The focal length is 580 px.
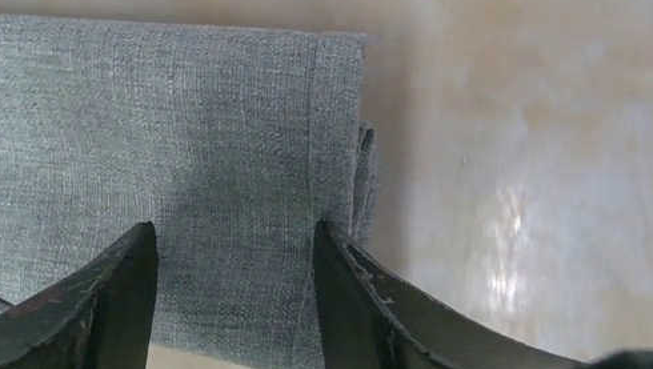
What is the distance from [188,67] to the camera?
0.450 ft

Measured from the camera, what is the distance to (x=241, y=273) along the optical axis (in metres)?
0.147

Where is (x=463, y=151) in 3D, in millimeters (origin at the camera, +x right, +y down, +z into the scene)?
(35, -9, 158)

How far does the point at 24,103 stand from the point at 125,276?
0.071 meters

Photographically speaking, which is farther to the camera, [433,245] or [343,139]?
[433,245]

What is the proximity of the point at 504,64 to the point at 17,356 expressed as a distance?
132 millimetres

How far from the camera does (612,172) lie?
0.156 m

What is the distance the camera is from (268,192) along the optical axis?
0.144m

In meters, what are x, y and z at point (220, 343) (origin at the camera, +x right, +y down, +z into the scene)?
(-0.028, 0.041, 0.150)

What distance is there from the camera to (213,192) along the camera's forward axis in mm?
145

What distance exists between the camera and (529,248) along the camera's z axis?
160 millimetres

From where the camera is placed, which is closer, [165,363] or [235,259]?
[235,259]

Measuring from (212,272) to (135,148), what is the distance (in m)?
0.038

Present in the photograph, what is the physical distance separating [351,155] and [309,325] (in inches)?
1.74

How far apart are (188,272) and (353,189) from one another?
0.157 ft

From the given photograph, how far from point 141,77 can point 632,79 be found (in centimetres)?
12.2

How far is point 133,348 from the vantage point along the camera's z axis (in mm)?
112

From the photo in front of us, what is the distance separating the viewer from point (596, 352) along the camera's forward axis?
163mm

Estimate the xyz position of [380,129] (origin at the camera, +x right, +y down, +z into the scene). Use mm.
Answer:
(14, -15, 159)

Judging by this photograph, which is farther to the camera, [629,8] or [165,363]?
[165,363]

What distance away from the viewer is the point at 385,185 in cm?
16.1
